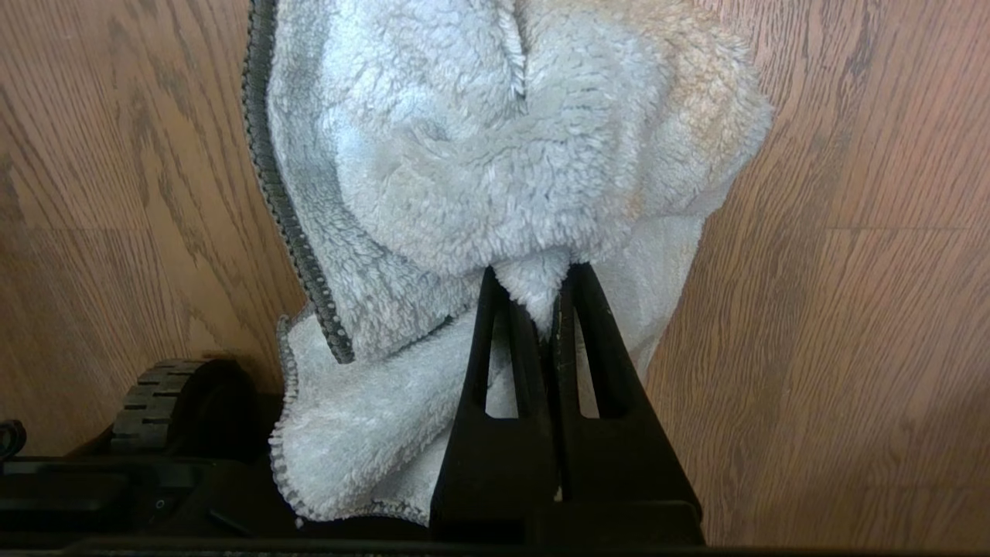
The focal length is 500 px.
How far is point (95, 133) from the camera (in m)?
0.433
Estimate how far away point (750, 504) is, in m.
0.572
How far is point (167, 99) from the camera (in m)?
0.419
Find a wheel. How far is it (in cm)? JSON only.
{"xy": [190, 415], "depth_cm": 44.6}
